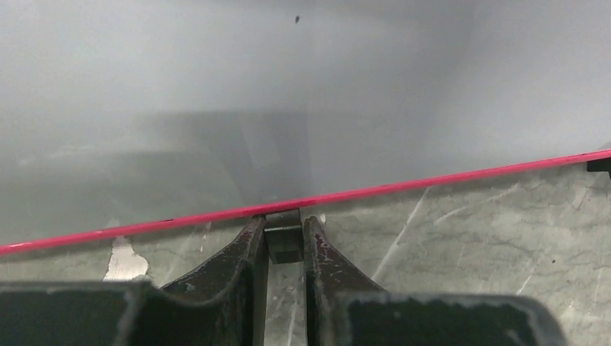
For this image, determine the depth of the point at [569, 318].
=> 19.1 cm
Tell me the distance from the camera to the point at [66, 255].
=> 14.5 cm
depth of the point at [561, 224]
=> 18.1 cm
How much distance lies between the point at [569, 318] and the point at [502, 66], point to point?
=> 14.1 cm
